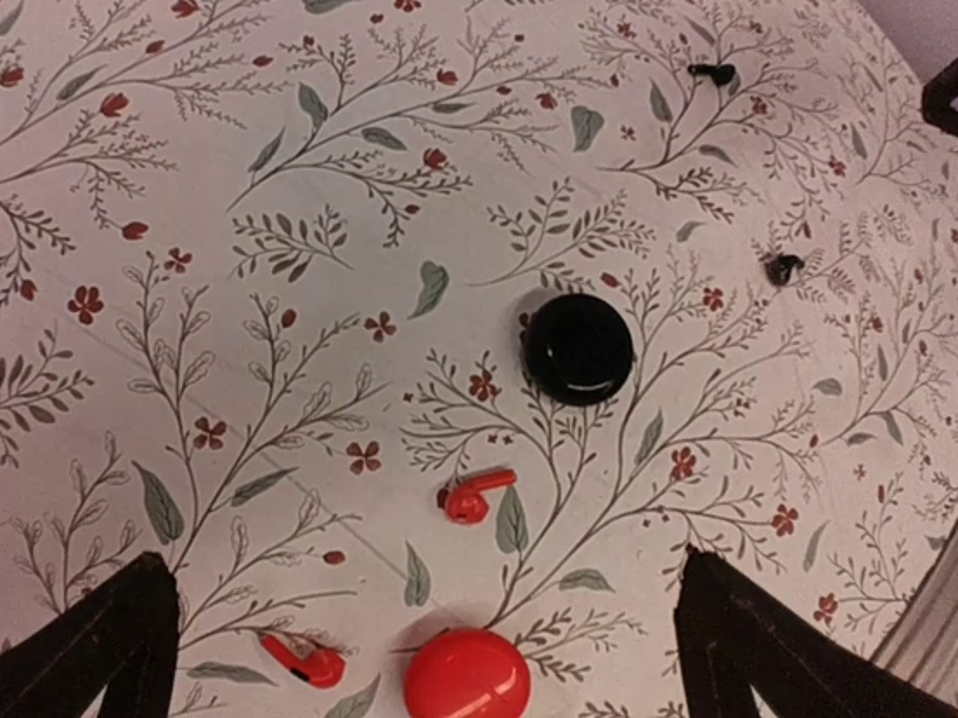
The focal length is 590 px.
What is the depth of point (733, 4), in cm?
38.3
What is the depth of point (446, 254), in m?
0.26
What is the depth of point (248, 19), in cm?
29.1
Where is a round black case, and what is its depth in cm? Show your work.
Pixel: (579, 347)
Opposite edges: (578, 293), (578, 406)
Span in pixels = 406 - 293 = 113 px
Real span ~ 4.8 cm
Distance from the camera = focal length * real span / span in pixels = 590 * 4.8 / 113 = 25.1 cm
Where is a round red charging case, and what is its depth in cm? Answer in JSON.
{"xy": [466, 675], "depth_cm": 19.0}
